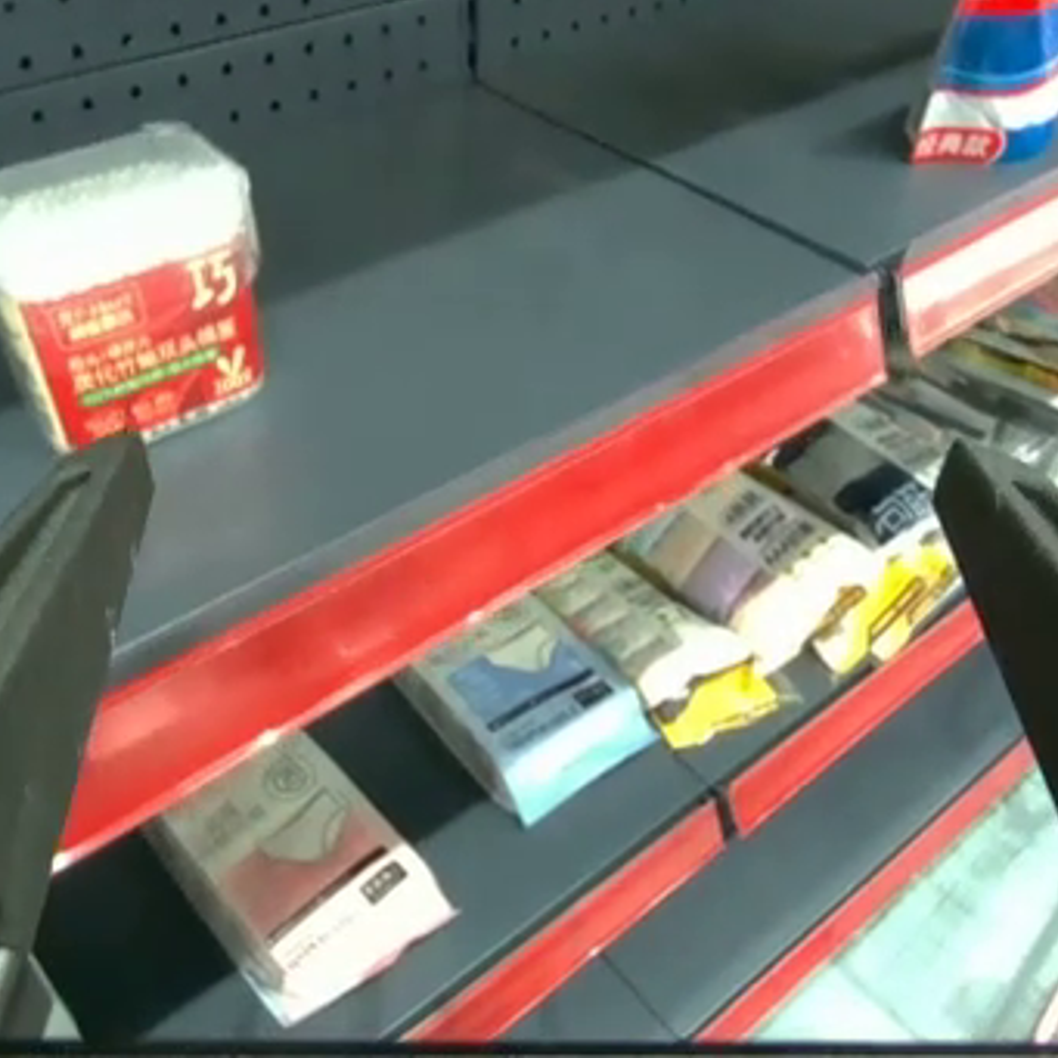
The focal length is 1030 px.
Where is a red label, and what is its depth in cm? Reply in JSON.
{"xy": [147, 342], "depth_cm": 35.2}
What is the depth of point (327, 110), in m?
0.60
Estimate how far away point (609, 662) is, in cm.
78.5
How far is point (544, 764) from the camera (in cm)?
72.3
